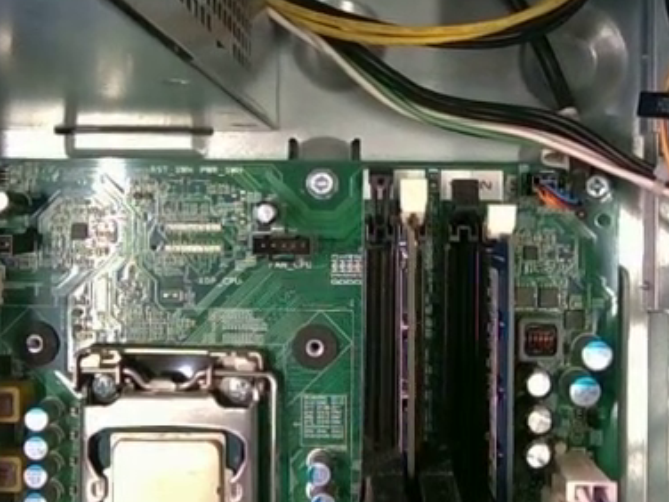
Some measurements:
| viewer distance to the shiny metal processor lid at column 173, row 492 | 187 mm |
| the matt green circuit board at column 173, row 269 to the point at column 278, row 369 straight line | 38 mm |
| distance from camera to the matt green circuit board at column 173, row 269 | 190 mm |
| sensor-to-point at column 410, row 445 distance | 175 mm |
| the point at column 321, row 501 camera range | 188 mm |
